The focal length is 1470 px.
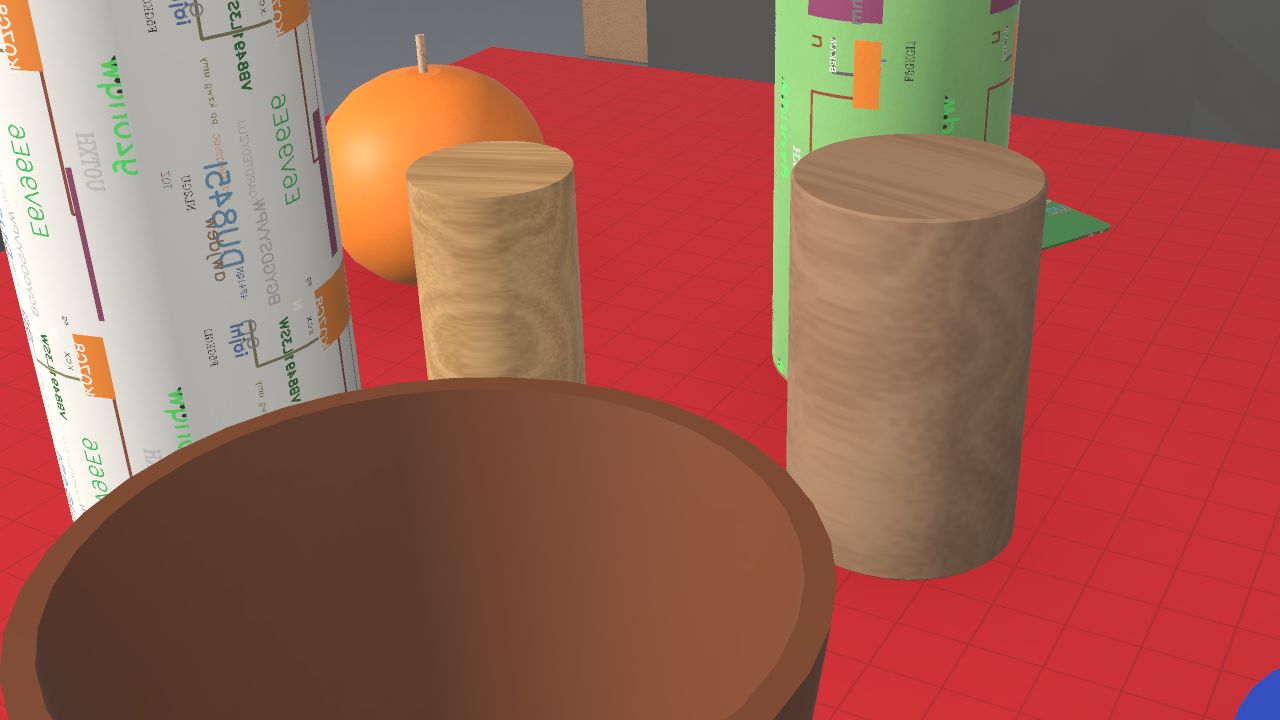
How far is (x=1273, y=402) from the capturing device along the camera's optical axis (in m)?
0.35

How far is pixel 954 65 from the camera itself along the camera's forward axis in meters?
0.30

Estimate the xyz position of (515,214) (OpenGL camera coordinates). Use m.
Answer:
(-0.021, 0.024, -0.245)

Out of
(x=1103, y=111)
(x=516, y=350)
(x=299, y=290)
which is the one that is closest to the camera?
(x=299, y=290)

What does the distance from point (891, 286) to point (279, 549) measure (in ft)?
0.42

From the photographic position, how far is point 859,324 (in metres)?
0.27

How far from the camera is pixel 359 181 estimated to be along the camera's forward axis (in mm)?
388

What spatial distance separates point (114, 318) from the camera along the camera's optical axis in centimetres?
22.4

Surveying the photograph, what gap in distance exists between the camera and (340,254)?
0.25m

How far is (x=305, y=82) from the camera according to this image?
9.02 inches

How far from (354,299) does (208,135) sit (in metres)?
0.20

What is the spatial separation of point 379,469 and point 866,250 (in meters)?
0.12

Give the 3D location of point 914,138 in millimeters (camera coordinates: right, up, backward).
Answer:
(55, 44, -292)

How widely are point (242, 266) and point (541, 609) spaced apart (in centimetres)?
8.0

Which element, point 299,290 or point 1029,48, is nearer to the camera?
point 299,290

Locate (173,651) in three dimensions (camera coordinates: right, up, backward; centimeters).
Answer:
(-5.1, -3.2, -16.0)

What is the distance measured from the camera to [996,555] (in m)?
0.29

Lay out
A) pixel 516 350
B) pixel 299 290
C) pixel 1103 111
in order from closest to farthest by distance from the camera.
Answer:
1. pixel 299 290
2. pixel 516 350
3. pixel 1103 111

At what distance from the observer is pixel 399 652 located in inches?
7.20

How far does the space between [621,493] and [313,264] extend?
0.290ft

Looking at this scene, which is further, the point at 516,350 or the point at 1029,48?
the point at 1029,48

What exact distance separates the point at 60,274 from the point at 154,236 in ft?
0.06
